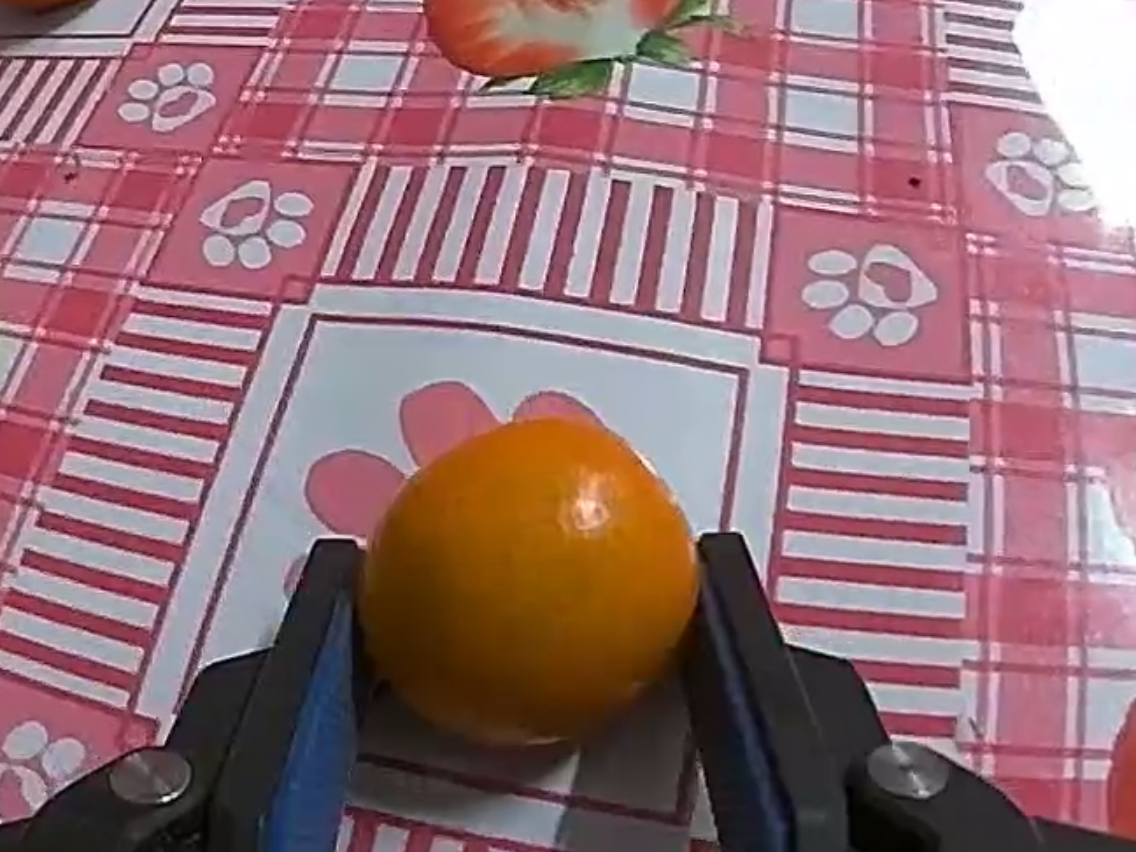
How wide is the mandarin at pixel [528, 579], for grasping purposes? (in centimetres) 3.5 centimeters.
